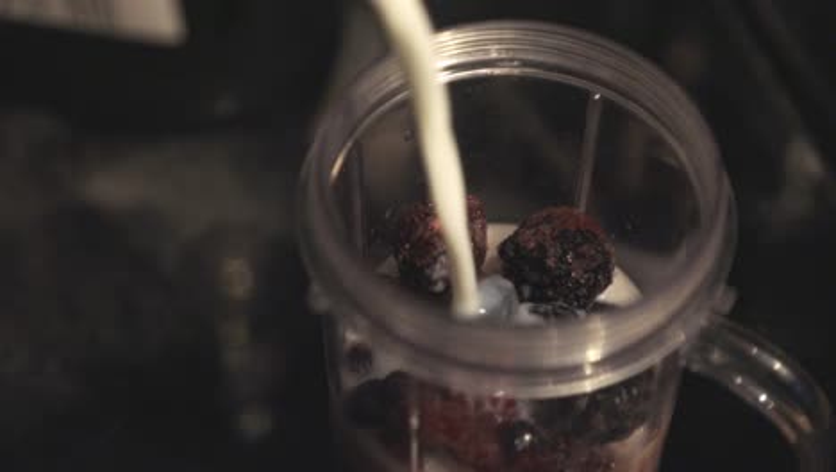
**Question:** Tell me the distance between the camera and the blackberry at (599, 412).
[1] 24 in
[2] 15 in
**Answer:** 2

